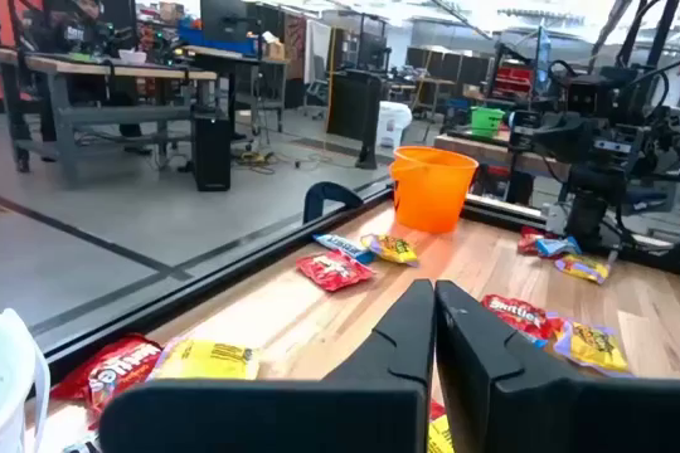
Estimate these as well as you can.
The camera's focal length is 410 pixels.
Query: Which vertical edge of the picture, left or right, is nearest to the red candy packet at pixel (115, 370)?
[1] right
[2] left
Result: [2] left
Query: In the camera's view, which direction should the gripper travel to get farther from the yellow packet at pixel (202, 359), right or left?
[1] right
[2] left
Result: [1] right
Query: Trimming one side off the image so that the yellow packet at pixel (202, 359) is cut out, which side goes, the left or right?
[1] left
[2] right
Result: [1] left
